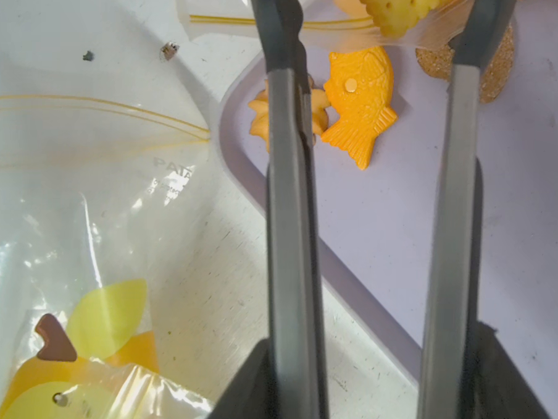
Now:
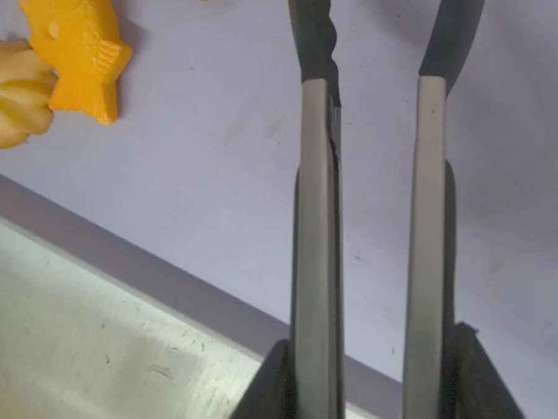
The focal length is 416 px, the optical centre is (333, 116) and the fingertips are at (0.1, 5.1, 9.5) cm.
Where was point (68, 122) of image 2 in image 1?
[331, 155]
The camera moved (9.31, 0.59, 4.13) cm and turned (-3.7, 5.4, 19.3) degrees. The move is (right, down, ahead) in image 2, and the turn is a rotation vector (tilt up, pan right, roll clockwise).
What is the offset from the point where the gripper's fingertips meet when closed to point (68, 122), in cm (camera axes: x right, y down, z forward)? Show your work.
Same point in image 1: (331, 155)
Lens distortion: small
Corrected for the turn = (331, 155) rotated by (3.7, -5.4, -19.3) degrees = (301, 134)
Shift in x = 301 - 68 = 233 px
Pixels from centre = 301 - 333 = -32 px
Depth = (focal length · move right - pixels from centre · move ahead) / shift = (416 · 9.31 - (-32) · 4.13) / 233 = (3872.96 - (-132.16)) / 233 = 4005.12 / 233 = 17.2 cm
Right of the camera ≈ -11.1 cm
Down from the camera ≈ 0.2 cm
Offset = (right, down, depth) - fingertips = (-11.1, 0.2, 17.2) - (0.1, 5.1, 9.5) = (-11.2, -4.9, 7.7) cm
If I closed now, would that point be between the fingertips? no
